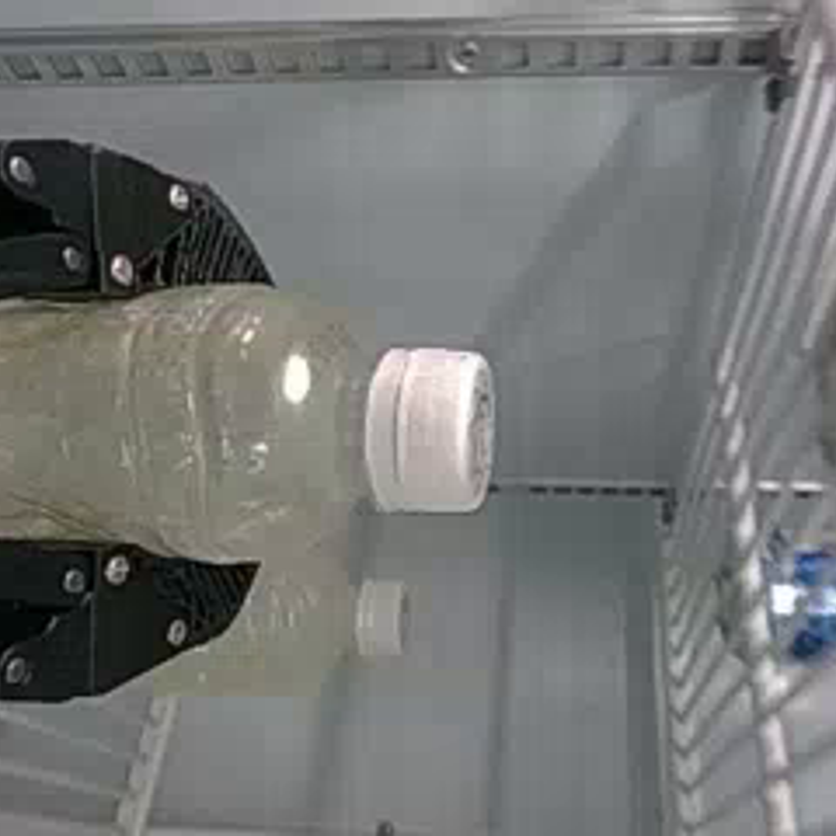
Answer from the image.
How wide does the hand have to open to take the white cap at 433,412?
About 2.5 cm.
What's the range from the camera to the white cap at 433,412?
About 13.9 cm.
Compute the depth of the bottle at 179,423 in camera coordinates.
About 13.1 cm.
Not the pixel distance, the real one: how far is the bottle at 179,423 from the white cap at 433,412?
About 4.4 cm.
